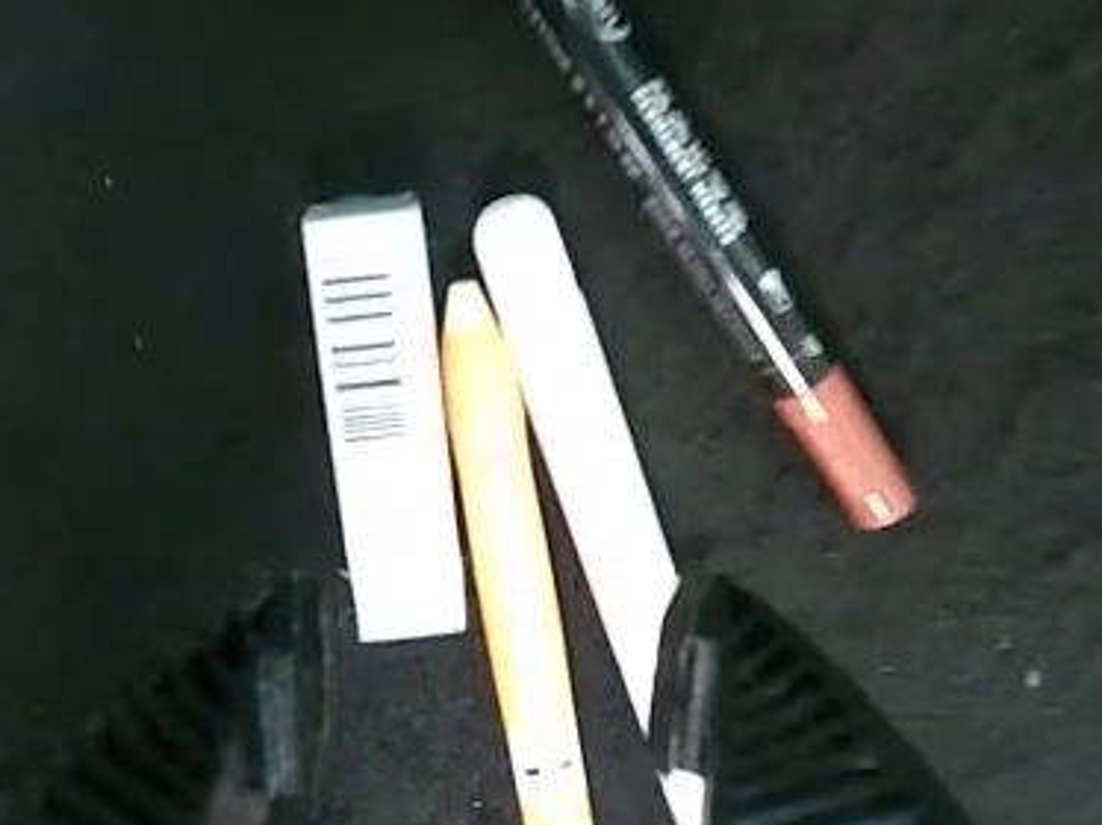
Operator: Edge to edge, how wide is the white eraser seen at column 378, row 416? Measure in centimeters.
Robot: 1.6 cm.
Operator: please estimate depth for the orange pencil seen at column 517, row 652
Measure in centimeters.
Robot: 20.2 cm.
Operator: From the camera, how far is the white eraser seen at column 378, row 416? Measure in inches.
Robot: 7.4 in.
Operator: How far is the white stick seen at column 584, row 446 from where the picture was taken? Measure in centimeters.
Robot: 19.4 cm.
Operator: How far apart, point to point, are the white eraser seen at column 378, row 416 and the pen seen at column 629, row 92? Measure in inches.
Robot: 2.2 in.
